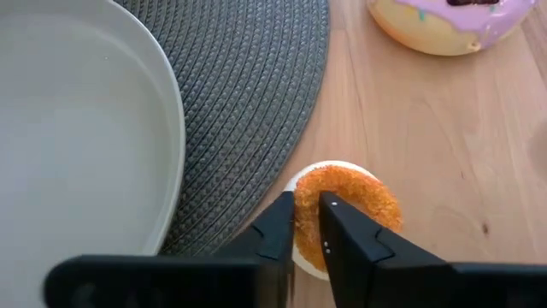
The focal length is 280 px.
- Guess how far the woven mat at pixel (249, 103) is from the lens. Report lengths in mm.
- Approximately 147 mm.
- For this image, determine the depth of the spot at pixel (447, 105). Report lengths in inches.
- Around 5.6 in.
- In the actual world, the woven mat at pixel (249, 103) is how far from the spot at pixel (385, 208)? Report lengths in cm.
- It comes to 8.5 cm.
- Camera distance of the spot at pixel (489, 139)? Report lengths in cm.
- It's roughly 13.8 cm from the lens.
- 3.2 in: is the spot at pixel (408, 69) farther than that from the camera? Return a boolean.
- true
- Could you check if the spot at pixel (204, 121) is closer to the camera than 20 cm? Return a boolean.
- true
